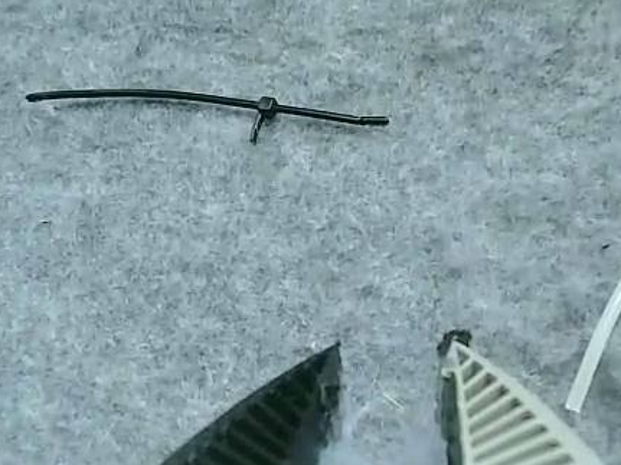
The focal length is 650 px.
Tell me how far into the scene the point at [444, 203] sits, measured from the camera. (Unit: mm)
170mm.
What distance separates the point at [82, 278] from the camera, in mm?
195mm.
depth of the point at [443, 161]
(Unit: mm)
172mm.
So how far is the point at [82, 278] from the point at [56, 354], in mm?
23mm.
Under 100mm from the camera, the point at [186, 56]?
No.
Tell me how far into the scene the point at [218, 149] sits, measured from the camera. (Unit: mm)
191mm.
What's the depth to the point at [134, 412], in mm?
182mm.
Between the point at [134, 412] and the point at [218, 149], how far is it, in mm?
78mm.
